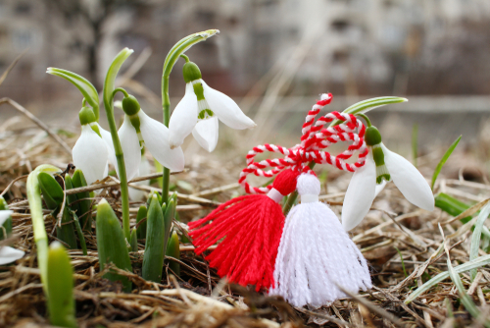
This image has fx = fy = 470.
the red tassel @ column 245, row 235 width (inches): 1
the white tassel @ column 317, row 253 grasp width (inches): 1
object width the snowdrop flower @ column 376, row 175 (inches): 1
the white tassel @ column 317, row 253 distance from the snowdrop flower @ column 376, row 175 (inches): 1
